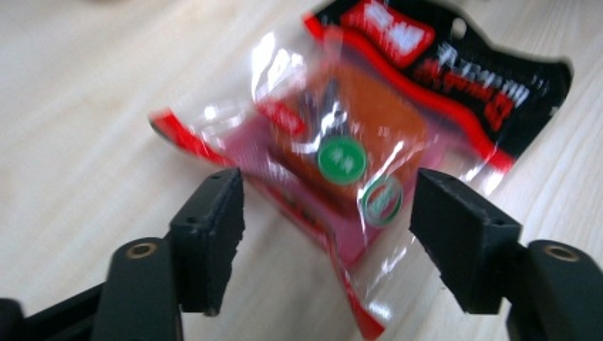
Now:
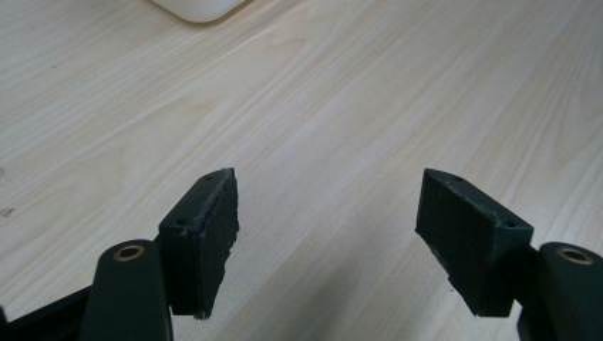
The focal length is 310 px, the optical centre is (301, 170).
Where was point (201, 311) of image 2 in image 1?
on the gripper
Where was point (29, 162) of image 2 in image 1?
out of view
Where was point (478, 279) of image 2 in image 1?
on the gripper
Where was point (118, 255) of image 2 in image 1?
on the gripper
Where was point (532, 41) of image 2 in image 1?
out of view
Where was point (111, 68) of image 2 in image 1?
out of view
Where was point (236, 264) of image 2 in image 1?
hidden
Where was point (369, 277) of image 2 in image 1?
[312, 303]
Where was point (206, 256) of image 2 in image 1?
on the gripper
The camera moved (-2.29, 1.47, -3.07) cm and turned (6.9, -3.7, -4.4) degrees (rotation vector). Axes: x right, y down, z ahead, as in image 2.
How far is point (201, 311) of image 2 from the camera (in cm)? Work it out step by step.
Match in image 1: it moves with the camera, so can't triangulate
Estimated depth ≈ 7.1 cm
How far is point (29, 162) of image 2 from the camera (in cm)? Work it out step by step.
Match in image 1: out of view, so can't triangulate
Estimated depth ≈ 16.7 cm
